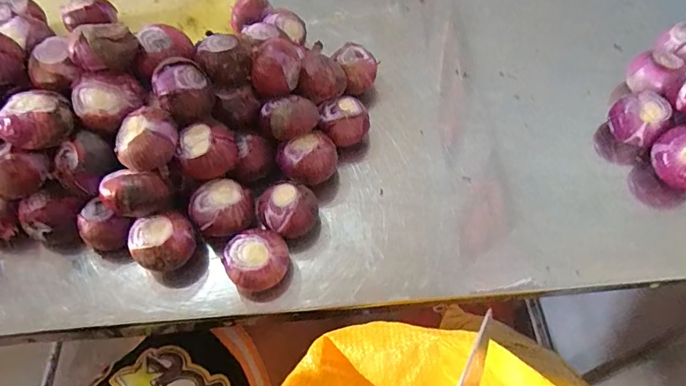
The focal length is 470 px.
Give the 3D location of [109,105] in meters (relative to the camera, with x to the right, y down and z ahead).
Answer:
(-0.201, -0.076, 0.406)

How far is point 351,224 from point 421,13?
31.8cm

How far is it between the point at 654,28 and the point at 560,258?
13.65 inches

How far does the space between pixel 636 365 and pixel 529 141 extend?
486 millimetres

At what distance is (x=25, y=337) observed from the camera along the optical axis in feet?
1.31

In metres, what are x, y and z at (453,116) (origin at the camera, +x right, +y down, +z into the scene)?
(0.117, -0.081, 0.500)

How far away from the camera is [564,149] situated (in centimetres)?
48.0

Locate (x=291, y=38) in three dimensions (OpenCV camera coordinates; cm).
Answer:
(-5.8, -17.4, 53.1)

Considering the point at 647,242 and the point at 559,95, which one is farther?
the point at 559,95

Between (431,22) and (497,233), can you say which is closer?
(497,233)

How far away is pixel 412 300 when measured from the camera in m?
0.40

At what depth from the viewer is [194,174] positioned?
411 millimetres

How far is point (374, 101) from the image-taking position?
531 mm

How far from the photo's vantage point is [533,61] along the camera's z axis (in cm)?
54.3

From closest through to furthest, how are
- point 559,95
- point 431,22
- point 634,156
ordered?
point 634,156 → point 559,95 → point 431,22

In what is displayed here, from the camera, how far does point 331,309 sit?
0.40 meters

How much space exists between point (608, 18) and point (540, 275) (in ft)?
1.20

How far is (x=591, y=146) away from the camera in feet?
1.58

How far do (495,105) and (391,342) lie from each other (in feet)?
1.02

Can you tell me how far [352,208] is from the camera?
44.8 centimetres

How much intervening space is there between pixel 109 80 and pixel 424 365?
0.35 m

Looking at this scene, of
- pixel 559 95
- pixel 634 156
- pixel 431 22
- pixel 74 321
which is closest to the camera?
pixel 74 321

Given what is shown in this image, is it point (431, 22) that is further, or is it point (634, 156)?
point (431, 22)
